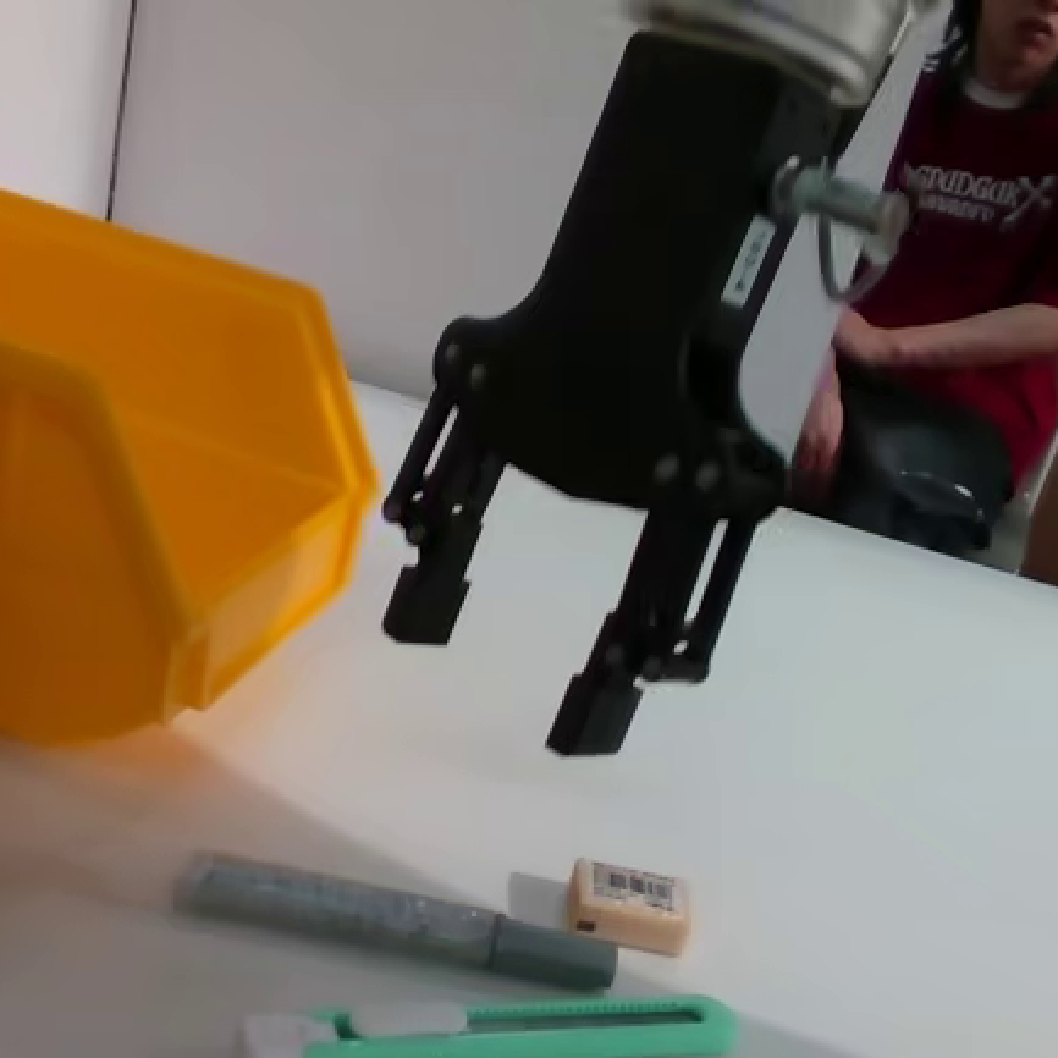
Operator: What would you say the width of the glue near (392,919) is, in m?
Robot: Roughly 0.016 meters.
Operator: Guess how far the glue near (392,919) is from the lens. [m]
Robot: Roughly 0.375 meters.
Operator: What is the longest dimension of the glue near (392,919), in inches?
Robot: Roughly 4.4 inches.
